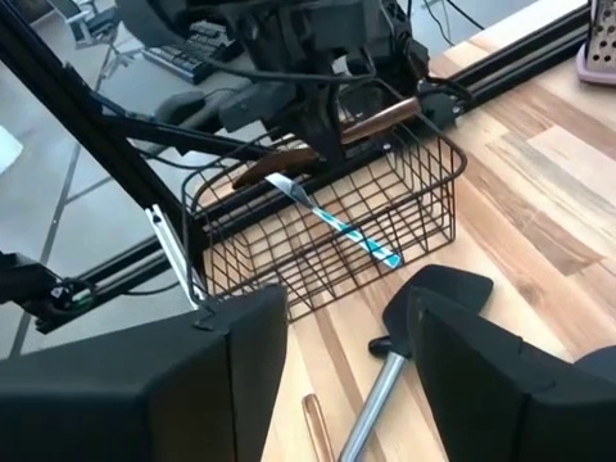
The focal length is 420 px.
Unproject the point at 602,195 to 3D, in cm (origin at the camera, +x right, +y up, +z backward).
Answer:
(30.7, 3.7, -42.9)

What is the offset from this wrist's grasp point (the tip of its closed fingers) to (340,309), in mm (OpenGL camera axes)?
(25, -70, -358)

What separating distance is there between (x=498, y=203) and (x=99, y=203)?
9.631 feet

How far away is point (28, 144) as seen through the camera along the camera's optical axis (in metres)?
4.25

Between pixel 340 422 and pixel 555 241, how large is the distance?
0.911 feet

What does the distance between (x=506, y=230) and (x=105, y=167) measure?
0.47 metres

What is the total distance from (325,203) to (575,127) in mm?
327

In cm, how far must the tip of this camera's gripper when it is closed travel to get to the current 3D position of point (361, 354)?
33.4

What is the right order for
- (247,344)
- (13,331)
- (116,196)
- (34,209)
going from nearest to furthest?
(247,344), (13,331), (116,196), (34,209)

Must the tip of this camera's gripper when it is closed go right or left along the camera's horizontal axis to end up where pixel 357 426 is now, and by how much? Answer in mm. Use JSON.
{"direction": "right", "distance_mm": 31}

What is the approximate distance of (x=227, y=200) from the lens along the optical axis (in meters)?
0.65

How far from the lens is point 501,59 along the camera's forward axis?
0.62 meters

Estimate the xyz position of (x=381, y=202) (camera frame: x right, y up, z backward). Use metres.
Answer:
(0.097, 0.038, -0.550)

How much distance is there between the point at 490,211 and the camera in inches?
18.60

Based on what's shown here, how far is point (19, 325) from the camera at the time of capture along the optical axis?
226.8 centimetres

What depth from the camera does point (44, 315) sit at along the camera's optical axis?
0.63 metres

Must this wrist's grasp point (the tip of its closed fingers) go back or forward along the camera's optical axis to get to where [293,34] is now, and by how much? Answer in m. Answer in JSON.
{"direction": "forward", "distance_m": 0.218}

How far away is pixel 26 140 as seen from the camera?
433.4 centimetres

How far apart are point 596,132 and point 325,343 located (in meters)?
0.40

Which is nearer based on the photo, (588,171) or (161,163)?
(588,171)

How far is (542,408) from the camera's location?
55 millimetres

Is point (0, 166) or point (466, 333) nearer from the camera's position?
point (466, 333)

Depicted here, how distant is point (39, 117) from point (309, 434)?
540.9 cm

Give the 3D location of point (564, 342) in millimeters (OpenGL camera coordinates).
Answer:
(220, -96, -355)

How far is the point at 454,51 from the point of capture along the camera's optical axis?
2.338 ft

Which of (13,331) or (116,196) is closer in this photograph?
(13,331)

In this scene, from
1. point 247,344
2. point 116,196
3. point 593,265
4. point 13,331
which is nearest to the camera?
point 247,344
